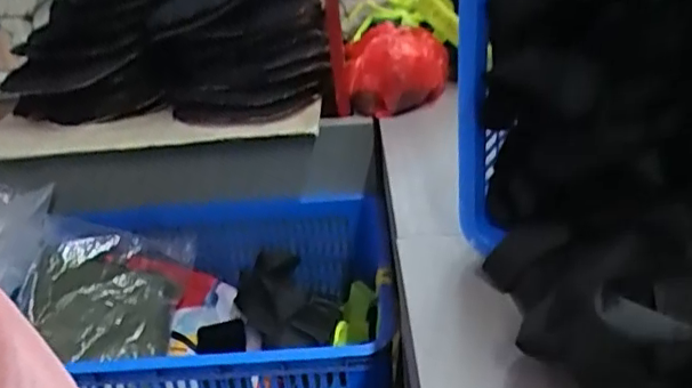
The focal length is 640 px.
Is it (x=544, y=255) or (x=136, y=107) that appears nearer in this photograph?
(x=544, y=255)

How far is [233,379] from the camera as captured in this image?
0.795 m

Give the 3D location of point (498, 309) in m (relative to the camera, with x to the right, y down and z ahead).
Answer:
(0.144, 0.110, 0.607)

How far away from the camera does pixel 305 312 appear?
100.9 cm

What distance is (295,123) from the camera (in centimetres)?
104.2

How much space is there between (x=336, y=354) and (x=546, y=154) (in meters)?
0.359

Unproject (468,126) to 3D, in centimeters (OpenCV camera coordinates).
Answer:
(12.6, -7.0, 65.9)

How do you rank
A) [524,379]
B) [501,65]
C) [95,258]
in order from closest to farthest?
[524,379] → [501,65] → [95,258]

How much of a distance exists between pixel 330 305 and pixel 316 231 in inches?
6.15

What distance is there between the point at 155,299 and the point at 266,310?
18.1 cm

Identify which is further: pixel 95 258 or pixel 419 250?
pixel 95 258

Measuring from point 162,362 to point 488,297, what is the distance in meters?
0.414

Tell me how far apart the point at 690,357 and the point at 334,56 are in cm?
81.1

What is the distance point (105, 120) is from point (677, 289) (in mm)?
988

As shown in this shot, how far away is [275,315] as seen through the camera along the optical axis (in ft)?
3.344

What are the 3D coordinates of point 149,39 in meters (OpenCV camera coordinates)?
(-0.328, -0.258, 1.066)

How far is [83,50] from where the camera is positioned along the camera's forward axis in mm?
1088

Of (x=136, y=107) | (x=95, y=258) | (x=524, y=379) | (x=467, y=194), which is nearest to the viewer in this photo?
(x=524, y=379)

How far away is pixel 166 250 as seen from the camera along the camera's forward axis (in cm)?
112.3

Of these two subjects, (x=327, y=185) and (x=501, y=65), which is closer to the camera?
(x=501, y=65)

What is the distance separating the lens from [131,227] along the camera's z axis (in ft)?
3.717

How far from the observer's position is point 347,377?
2.610ft

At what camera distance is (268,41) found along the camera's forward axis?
1084 mm
